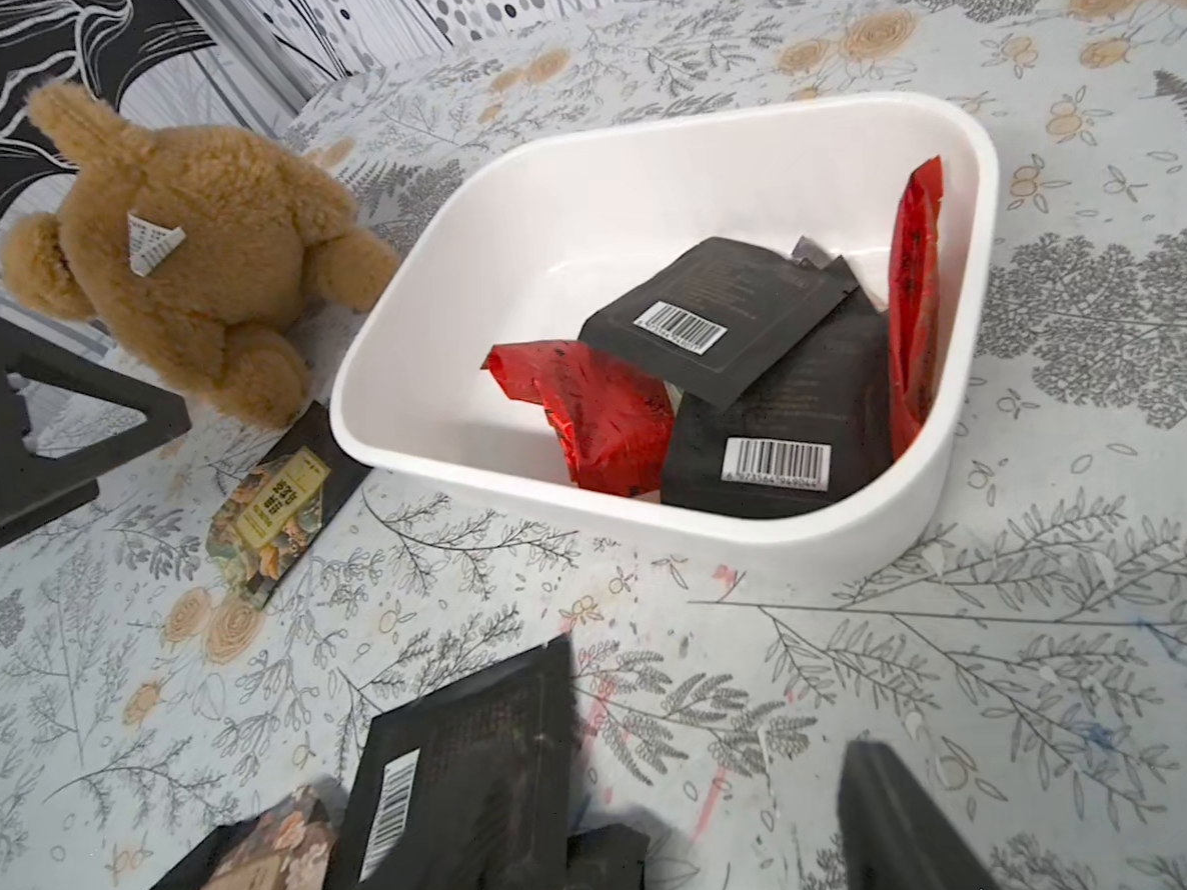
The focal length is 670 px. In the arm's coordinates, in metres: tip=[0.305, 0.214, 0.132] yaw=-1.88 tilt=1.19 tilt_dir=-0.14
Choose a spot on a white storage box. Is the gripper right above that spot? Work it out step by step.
White storage box: pixel (661, 149)
Where the gripper would land: (849, 879)
Error right in the image ~ -0.031 m
Error up in the image ~ 0.242 m
Image right, in the arm's axes = (cos(yaw), sin(yaw)) = (cos(-1.88), sin(-1.88)) = (-0.304, -0.953)
Image up, in the arm's axes = (-sin(yaw), cos(yaw)) = (0.953, -0.304)
Move = error right * image right + error up * image up = -0.031 * (-0.304, -0.953) + 0.242 * (0.953, -0.304) = (0.240, -0.044) m
New position = tip + move = (0.305, 0.214) + (0.240, -0.044) = (0.545, 0.170) m
Length of the move = sqrt(0.240**2 + (-0.044)**2) = 0.244 m
Lined up (within 0.02 m)? 0.244 >= 0.02, so no
